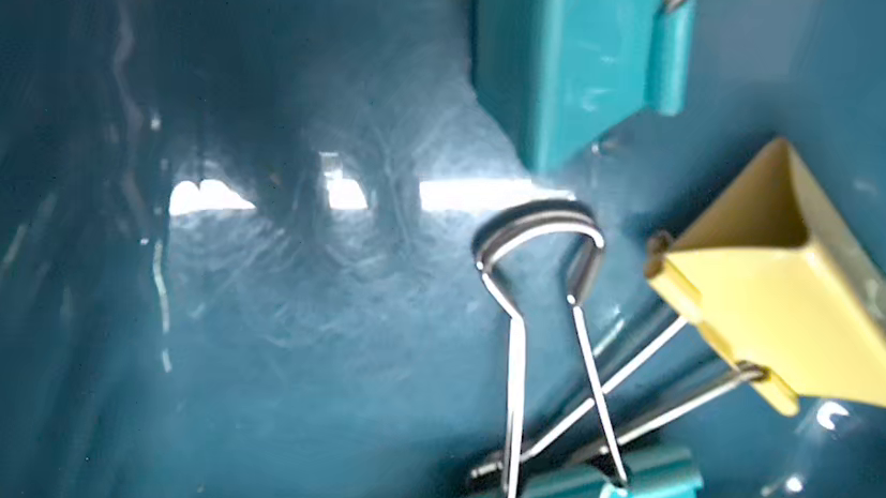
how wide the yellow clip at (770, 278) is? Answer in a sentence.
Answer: The estimated width of the yellow clip at (770, 278) is 25 mm.
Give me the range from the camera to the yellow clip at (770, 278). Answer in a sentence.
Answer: In this image, the depth of the yellow clip at (770, 278) is roughly 106 mm.
